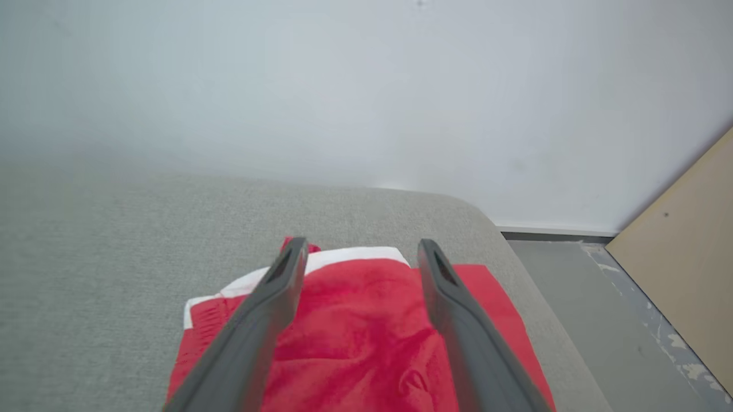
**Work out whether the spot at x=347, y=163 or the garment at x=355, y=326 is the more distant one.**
the spot at x=347, y=163

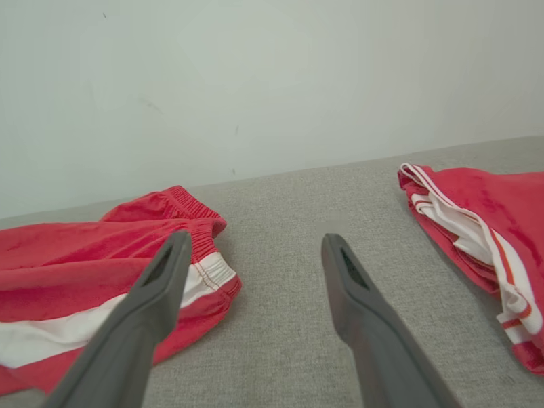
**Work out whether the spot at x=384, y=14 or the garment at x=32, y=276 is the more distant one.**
the spot at x=384, y=14

